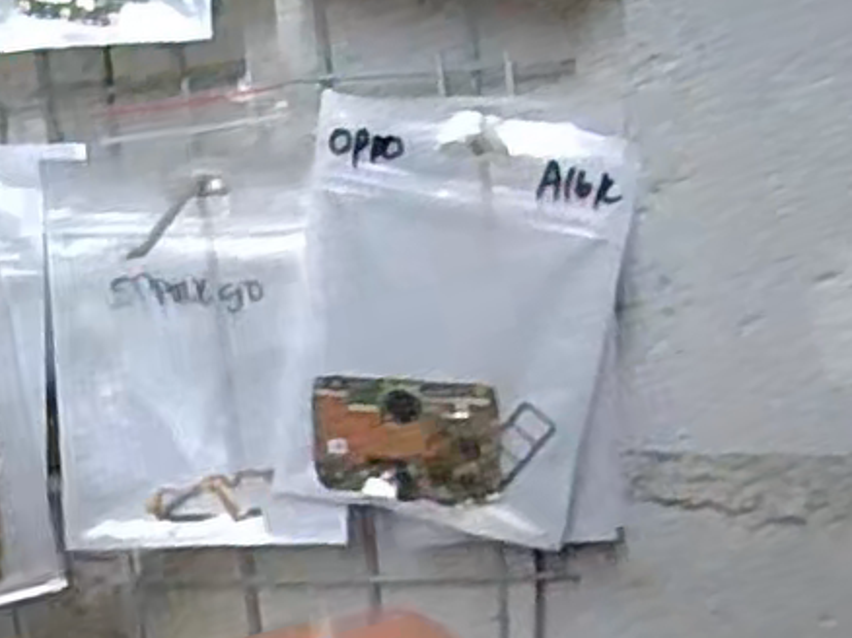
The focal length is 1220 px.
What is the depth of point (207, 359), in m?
0.439
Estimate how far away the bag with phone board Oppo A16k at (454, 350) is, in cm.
42.5
